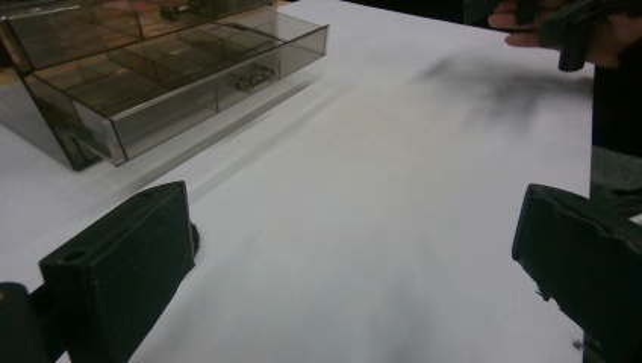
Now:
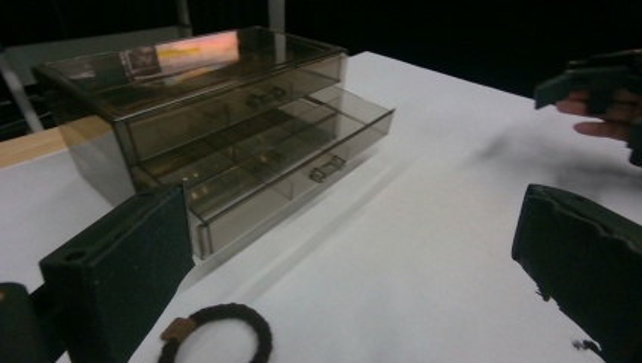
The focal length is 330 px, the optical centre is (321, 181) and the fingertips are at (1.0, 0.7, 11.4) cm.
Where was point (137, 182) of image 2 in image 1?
[38, 96]
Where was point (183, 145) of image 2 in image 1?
[90, 56]
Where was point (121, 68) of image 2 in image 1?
out of view
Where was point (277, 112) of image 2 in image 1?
[201, 30]
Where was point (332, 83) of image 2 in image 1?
[262, 5]
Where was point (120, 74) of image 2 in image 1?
out of view
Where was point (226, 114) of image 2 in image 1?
[136, 22]
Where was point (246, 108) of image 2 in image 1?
[160, 19]
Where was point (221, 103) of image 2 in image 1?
[129, 9]
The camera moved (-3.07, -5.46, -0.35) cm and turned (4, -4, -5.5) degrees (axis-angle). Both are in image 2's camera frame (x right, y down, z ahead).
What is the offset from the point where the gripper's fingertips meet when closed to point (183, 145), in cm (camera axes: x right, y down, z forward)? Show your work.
Same point in image 1: (90, 56)
Lens distortion: small
Corrected for the turn = (90, 56) rotated by (-4, 4, 5.5) degrees = (139, 67)
Disparity in y = 67 − 145 = -78 px
Pixels from centre = 67 − 181 = -114 px
Depth = (focal length × move down − pixels from centre × move ahead) ÷ disparity = (330 × (-5.46) − (-114) × (-0.35)) ÷ (-78) = (-1801.8 − 39.9) ÷ (-78) = -1841.7 ÷ (-78) = 23.6 cm
Right of the camera = (x − centre x) × depth ÷ focal length = (183 − 321) × 23.6 ÷ 330 = -9.9 cm
Down from the camera = (y − centre y) × depth ÷ focal length = (145 − 181) × 23.6 ÷ 330 = -2.6 cm
Offset = (right, down, depth) − fingertips = (-9.9, -2.6, 23.6) − (1.0, 0.7, 11.4) = (-10.9, -3.3, 12.2) cm
Between the fingers? no
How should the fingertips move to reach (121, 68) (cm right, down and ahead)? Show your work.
Same point in image 1: out of view, so can't triangulate
Depth by eye ≈ 26.4 cm
Right of the camera ≈ -16.1 cm
Down from the camera ≈ -9.2 cm
Offset = (right, down, depth) − fingertips = (-16.1, -9.2, 26.4) − (1.0, 0.7, 11.4) = (-17.1, -9.9, 15.0) cm
Between the fingers? no
